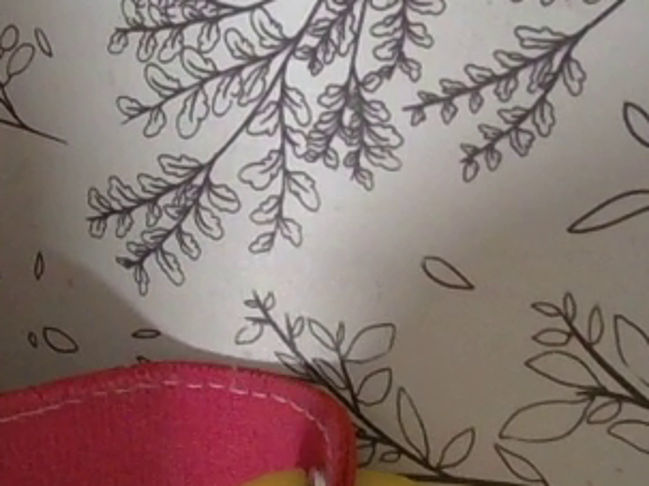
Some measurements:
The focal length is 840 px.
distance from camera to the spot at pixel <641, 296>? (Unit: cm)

It's 8.1 centimeters away.

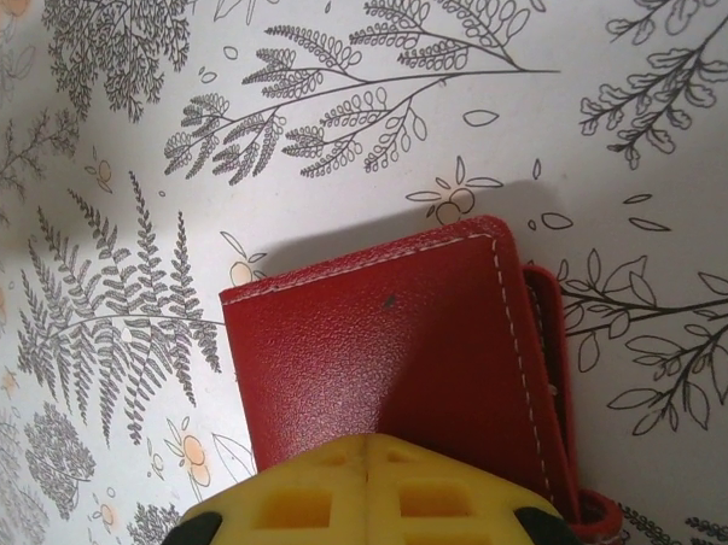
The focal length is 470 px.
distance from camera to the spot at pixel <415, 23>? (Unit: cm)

It's 8.3 centimeters away.

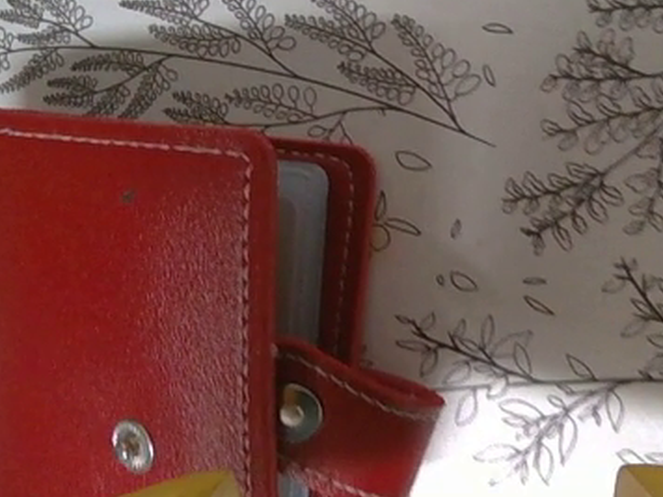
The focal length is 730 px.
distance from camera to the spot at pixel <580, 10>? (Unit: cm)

It's 11.6 centimeters away.

